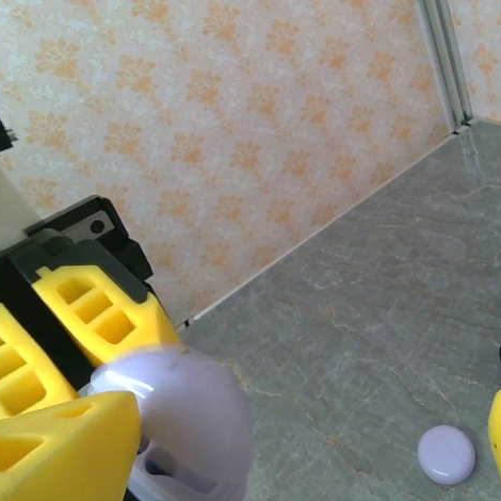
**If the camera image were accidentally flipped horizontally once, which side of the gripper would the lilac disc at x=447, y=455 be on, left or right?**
left

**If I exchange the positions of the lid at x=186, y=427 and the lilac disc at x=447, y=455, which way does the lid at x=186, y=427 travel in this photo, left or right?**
right

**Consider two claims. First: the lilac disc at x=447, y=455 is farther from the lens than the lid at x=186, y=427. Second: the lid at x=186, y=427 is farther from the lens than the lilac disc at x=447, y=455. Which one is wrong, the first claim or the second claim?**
the second claim

